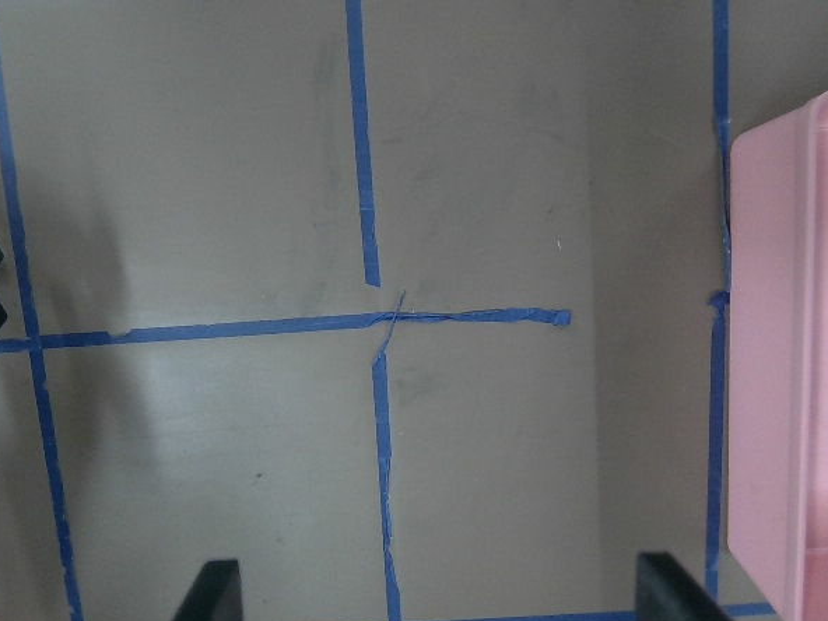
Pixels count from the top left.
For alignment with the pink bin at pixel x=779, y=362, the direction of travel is right.
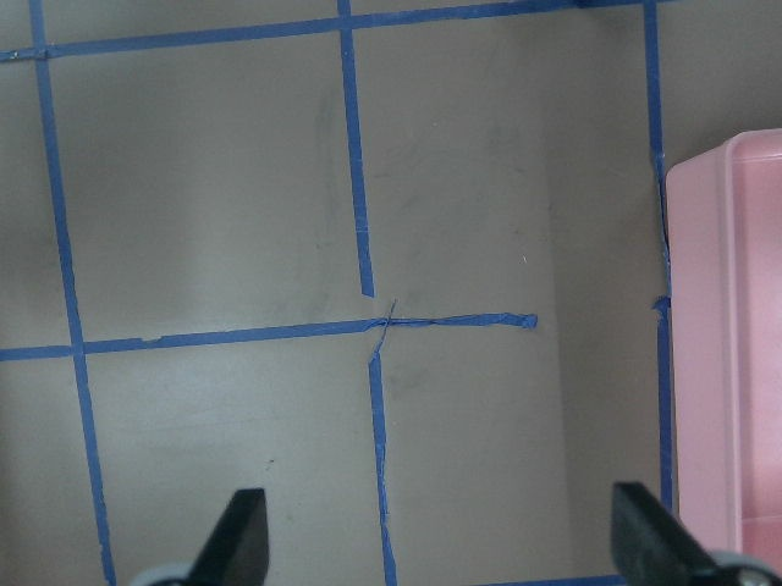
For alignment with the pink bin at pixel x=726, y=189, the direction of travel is right.
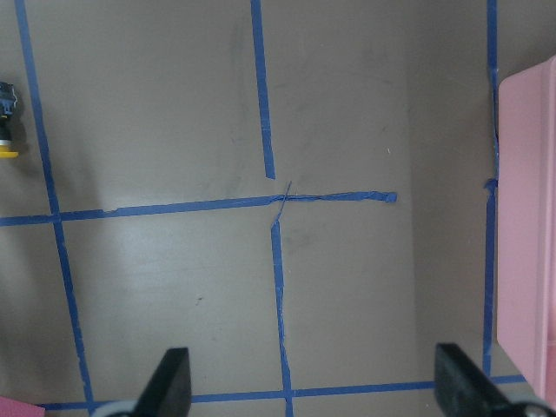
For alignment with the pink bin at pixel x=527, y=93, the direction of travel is right.
